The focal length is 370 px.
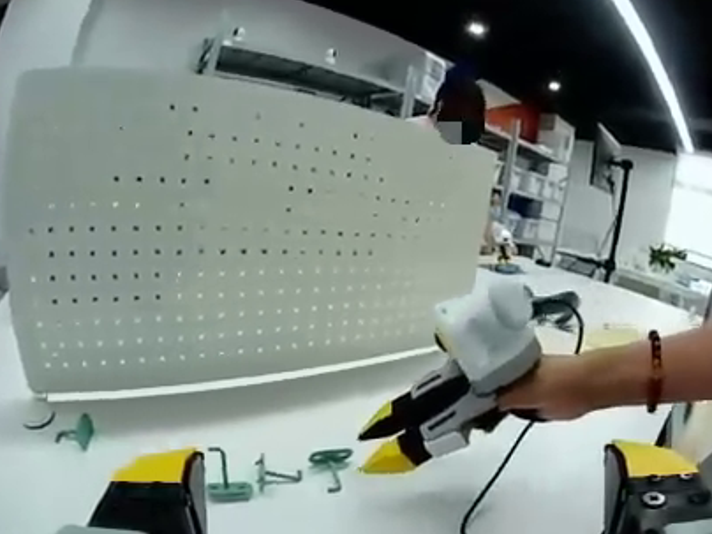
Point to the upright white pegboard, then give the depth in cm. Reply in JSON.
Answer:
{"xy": [231, 235], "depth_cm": 41.2}

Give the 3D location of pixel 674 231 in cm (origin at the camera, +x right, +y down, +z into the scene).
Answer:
(465.0, -57.6, 400.2)

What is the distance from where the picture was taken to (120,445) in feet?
0.980

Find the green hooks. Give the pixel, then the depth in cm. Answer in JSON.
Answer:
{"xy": [263, 473], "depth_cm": 29.8}

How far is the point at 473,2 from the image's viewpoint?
2.652 m

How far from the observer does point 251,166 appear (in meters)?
0.402

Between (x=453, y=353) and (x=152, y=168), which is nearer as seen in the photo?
(x=453, y=353)

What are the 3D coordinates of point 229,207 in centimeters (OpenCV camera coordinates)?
(-14.3, -6.7, 40.1)

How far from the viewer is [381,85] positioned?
2593mm

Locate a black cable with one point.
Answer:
[466,526]

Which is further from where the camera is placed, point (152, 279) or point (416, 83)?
point (416, 83)

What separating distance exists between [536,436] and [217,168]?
505mm

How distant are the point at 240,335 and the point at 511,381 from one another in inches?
12.78

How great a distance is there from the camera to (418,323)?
0.615m

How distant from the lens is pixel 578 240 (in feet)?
15.313

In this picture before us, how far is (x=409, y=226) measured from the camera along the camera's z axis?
0.549m

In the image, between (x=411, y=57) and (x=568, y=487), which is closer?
(x=568, y=487)

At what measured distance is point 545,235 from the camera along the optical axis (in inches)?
175.66

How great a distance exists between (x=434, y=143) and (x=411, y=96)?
238.2cm

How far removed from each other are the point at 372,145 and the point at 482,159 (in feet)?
0.744
